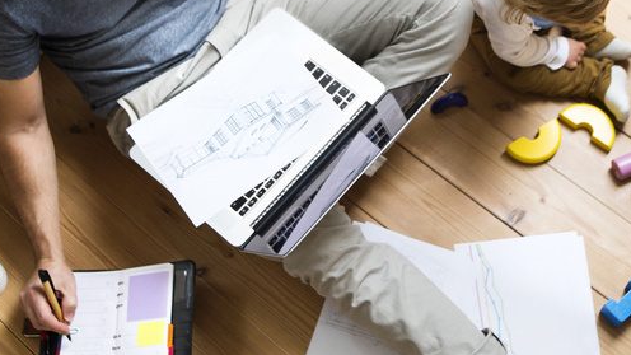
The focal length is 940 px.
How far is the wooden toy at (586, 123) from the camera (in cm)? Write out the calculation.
Edges: (560, 110), (613, 145)
Actual size ≈ 11.5 cm
Size in pixels = √((613 - 560)² + (145 - 110)²) = 64 px
Distance = focal length · actual size / size in pixels = 940 · 11.5 / 64 = 168.9 cm
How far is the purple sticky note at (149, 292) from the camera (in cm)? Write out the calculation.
Edges: (149, 270), (149, 320)
Actual size ≈ 8.4 cm
Size in pixels = 320 - 270 = 50 px
Distance = focal length · actual size / size in pixels = 940 · 8.4 / 50 = 157.9 cm
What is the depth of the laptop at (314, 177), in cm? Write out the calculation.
Edges: (220, 237), (449, 74)
Actual size ≈ 41.7 cm
Size in pixels = √((449 - 220)² + (237 - 74)²) = 281 px
Distance = focal length · actual size / size in pixels = 940 · 41.7 / 281 = 139.5 cm
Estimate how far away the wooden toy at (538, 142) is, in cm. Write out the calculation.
Edges: (507, 156), (561, 126)
Actual size ≈ 11.1 cm
Size in pixels = √((561 - 507)² + (156 - 126)²) = 62 px
Distance = focal length · actual size / size in pixels = 940 · 11.1 / 62 = 168.3 cm
